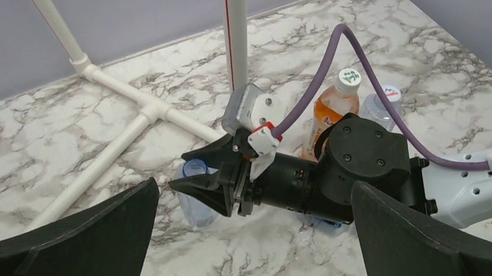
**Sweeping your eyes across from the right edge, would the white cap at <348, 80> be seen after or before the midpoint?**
before

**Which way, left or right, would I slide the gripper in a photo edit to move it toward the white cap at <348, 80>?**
right

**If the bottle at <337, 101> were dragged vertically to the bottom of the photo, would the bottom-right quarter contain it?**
yes

